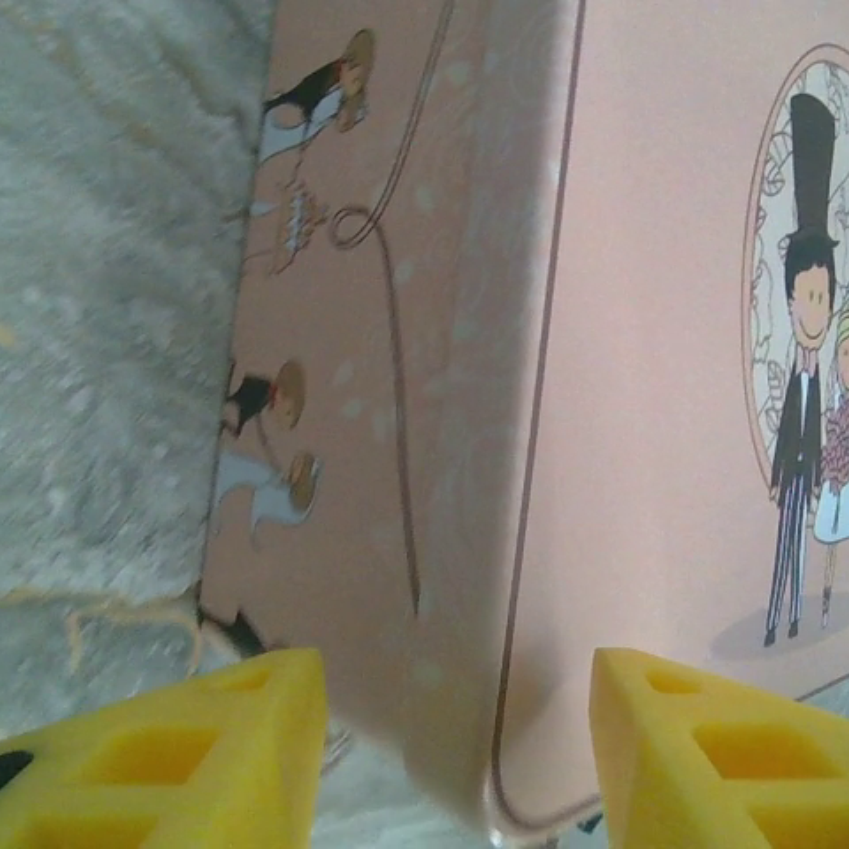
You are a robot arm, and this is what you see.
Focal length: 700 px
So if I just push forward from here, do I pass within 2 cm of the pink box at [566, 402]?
No
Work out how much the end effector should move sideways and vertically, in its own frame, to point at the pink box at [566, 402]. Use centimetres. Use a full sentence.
To line the gripper up with the pink box at [566, 402] in its own frame, it should move 1.4 cm right and 3.5 cm up.
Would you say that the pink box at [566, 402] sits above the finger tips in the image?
Yes.
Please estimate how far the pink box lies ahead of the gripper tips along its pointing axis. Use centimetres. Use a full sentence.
In the pointing direction, the distance still to close between the jaws and the pink box is 1.6 cm.
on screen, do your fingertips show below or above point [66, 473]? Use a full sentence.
In the image, the fingertips are below point [66, 473].
